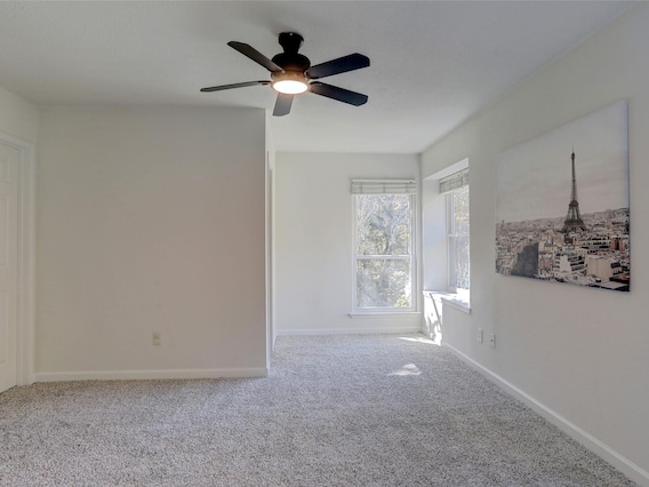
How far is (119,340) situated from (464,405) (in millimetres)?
2968

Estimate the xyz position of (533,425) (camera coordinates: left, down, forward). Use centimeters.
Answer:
(-137, 119, 256)

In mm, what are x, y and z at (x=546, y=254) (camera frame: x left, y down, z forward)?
(-1487, 73, 2608)

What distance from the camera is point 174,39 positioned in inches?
93.1

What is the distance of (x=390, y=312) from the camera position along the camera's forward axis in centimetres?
531

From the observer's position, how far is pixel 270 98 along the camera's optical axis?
3.33 metres

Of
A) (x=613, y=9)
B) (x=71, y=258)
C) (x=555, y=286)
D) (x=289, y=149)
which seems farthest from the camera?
(x=289, y=149)

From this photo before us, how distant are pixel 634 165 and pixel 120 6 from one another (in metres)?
2.72

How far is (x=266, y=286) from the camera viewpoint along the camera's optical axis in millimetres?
3723

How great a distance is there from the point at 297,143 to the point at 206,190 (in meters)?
1.54

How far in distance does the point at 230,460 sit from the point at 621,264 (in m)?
2.34

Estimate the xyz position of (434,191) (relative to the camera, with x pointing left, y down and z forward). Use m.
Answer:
(-1.46, -0.69, 5.19)

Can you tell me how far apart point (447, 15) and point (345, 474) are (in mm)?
2451

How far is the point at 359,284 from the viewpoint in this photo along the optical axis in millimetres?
5355

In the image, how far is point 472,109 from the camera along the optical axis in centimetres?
353

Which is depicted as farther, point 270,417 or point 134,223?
point 134,223

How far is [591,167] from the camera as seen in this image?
223cm

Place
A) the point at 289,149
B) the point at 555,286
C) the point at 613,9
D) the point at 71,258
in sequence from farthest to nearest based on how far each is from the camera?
the point at 289,149
the point at 71,258
the point at 555,286
the point at 613,9

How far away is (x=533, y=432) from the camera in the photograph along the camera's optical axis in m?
2.47

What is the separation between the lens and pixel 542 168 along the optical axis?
2.67 meters

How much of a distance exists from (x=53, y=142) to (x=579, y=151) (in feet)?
13.5

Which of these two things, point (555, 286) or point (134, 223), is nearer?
point (555, 286)
